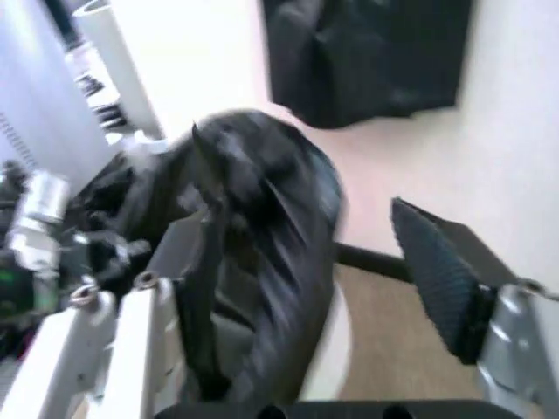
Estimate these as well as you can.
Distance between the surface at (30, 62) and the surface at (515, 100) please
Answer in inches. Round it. Roughly 54 inches in a straight line.
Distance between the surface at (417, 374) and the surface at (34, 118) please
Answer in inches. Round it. Roughly 52 inches in a straight line.
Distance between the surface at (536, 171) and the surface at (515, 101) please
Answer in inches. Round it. Roughly 4 inches in a straight line.
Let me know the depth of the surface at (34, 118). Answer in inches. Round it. The surface at (34, 118) sits about 40 inches away.
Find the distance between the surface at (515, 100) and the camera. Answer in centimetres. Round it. Roughly 39 centimetres.
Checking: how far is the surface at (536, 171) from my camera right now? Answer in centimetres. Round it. Depth: 42 centimetres.
